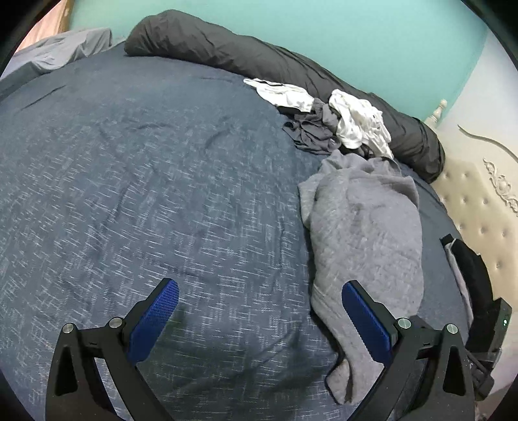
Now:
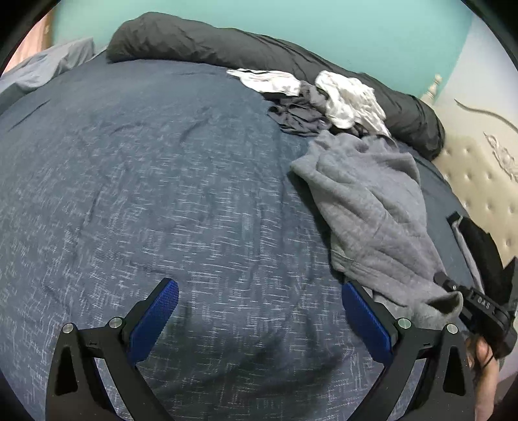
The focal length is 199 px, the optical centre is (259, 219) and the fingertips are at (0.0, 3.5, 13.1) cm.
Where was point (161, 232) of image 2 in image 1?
[192, 236]
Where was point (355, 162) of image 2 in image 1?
[361, 183]
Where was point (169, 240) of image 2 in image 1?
[200, 244]
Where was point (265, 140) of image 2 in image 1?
[282, 155]
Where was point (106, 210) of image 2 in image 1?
[133, 208]
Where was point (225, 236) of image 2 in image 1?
[251, 245]
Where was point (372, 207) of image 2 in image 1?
[373, 227]
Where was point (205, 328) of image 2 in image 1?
[232, 328]
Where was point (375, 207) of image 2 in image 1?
[375, 227]
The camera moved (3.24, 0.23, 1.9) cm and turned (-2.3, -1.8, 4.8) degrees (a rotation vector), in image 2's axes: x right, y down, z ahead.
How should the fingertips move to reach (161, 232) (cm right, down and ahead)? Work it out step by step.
In image 1: (192, 236)
Lens distortion: too large to triangulate
Depth by eye ≈ 16.9 cm
Right of the camera ≈ -9.1 cm
Down from the camera ≈ 1.1 cm
From the fingertips = (right, down, depth) - fingertips = (-9.1, 1.1, 16.9) - (0.0, 3.5, 13.1) = (-9.1, -2.4, 3.8) cm
Between the fingers? no
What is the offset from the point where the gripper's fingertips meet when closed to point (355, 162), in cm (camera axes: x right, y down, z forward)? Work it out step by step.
In image 1: (361, 183)
Lens distortion: too large to triangulate
Depth by eye ≈ 28.2 cm
Right of the camera ≈ 15.3 cm
Down from the camera ≈ -9.1 cm
From the fingertips = (right, down, depth) - fingertips = (15.3, -9.1, 28.2) - (0.0, 3.5, 13.1) = (15.3, -12.6, 15.1) cm
Between the fingers? no
